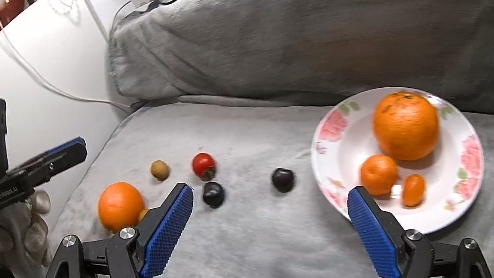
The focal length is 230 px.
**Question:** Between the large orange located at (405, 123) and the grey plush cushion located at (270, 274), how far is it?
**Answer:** 17.9 cm

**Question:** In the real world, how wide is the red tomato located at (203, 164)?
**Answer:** 3.4 cm

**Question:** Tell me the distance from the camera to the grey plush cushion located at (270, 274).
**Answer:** 16.7 cm

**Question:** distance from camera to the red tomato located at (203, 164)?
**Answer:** 26.3 cm

